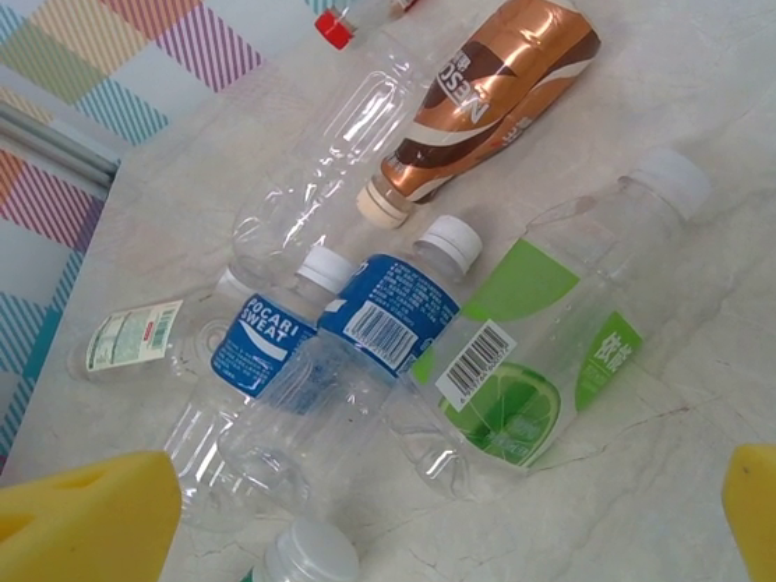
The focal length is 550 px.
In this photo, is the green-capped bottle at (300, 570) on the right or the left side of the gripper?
Left
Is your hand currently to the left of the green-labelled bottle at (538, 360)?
Yes
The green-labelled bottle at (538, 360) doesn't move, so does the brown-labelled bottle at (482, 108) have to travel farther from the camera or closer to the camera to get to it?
Closer
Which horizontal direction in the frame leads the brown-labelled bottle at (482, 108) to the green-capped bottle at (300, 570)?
Left
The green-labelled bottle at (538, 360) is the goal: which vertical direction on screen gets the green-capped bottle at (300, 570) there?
Up
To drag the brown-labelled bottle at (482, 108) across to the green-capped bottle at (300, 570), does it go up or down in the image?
Down
